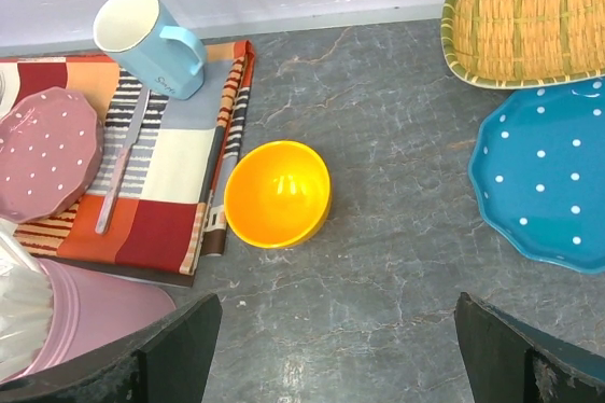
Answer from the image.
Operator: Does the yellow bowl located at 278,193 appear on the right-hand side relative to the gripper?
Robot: No.
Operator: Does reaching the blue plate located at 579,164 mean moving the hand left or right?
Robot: Right.
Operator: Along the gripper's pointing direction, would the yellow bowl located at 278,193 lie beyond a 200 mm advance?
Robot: Yes.
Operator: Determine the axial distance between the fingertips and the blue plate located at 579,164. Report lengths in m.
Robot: 0.234 m.
